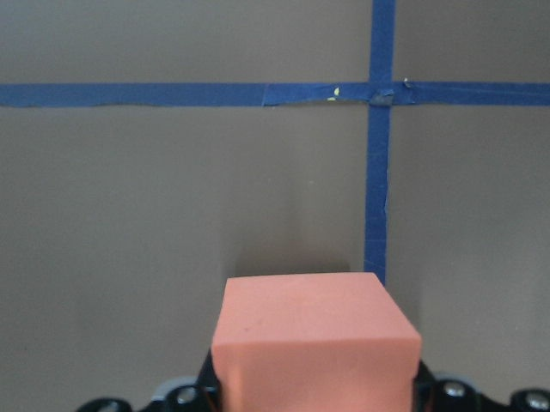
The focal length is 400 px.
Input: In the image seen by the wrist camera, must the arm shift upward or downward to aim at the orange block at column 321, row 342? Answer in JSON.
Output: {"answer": "up"}
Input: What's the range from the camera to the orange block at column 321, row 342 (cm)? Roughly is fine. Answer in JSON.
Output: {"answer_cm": 12}
